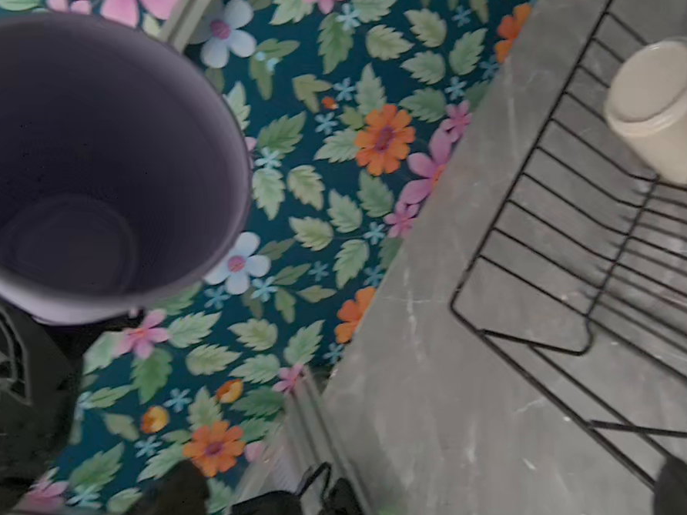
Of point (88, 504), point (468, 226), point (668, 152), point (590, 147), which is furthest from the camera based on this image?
point (88, 504)

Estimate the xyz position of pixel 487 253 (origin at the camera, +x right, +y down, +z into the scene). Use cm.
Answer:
(17.3, -0.6, 59.8)

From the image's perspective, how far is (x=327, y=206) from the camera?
77.5 centimetres

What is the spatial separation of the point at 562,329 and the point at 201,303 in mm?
502

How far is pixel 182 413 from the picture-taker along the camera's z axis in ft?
2.725

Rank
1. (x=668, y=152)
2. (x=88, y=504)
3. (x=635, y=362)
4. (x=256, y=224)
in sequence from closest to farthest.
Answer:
(x=668, y=152), (x=635, y=362), (x=256, y=224), (x=88, y=504)

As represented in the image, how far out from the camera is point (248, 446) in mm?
883

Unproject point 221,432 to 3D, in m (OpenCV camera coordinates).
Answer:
(-0.178, 0.243, 0.861)

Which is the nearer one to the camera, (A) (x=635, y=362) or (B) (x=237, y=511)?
(A) (x=635, y=362)

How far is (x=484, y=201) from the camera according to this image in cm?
63.7

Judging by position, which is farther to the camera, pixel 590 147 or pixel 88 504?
pixel 88 504

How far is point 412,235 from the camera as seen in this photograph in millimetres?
744

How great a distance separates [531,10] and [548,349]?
463mm

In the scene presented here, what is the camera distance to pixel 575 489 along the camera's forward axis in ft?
1.374

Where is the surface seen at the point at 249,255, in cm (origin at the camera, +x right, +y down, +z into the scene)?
(-12.8, -0.8, 77.1)

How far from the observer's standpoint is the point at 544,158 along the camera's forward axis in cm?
57.2

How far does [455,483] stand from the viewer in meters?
0.525

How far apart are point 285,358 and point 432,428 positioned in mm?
328

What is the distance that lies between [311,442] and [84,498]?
34.4cm

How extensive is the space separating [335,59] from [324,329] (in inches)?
15.27

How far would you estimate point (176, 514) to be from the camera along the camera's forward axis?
0.330 ft

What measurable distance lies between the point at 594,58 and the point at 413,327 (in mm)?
378

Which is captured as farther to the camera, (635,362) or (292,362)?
(292,362)
